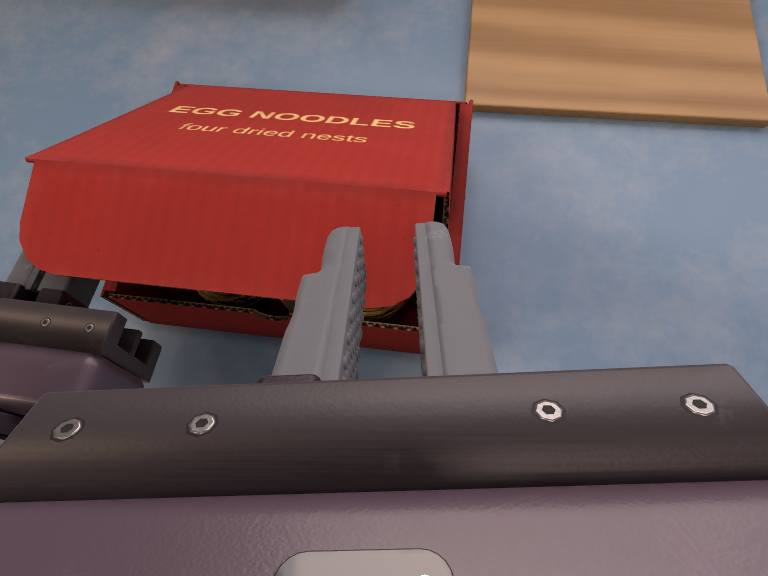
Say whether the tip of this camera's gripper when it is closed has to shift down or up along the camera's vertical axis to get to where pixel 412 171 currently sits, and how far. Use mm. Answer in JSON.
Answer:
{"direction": "up", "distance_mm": 41}

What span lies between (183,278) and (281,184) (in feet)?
0.192

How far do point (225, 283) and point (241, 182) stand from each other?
1.78 inches

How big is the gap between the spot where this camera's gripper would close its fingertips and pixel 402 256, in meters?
0.042

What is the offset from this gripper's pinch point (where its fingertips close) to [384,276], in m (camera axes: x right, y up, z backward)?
(-0.002, -0.007, -0.041)

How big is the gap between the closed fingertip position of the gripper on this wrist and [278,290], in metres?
0.065

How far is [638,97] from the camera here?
398 millimetres

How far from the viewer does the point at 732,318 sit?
340 mm

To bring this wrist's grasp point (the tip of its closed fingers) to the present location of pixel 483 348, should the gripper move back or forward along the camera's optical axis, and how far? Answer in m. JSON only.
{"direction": "back", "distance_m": 0.062}

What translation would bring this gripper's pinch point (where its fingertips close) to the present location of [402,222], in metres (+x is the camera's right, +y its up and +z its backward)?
(0.006, 0.015, -0.044)

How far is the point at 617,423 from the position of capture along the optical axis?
67 mm

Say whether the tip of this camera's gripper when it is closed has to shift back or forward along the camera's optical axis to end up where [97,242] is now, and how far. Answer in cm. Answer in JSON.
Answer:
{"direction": "forward", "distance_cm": 5.4}

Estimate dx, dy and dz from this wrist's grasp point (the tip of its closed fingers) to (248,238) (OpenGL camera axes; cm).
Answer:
(-6.0, 0.9, -4.8)

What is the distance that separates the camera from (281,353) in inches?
4.16

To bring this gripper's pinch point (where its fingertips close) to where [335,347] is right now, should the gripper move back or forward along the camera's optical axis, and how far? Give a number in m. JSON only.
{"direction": "back", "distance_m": 0.057}

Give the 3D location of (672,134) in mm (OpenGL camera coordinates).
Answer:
(232, 123, -395)

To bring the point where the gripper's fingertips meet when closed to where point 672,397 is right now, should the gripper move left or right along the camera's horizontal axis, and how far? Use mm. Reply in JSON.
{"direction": "right", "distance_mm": 39}

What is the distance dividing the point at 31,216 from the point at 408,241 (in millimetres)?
171

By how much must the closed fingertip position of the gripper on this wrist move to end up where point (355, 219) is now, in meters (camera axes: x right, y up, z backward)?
(-0.014, 0.017, -0.046)

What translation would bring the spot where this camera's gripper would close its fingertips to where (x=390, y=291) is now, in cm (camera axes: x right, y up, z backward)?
(0.1, -1.4, -4.0)
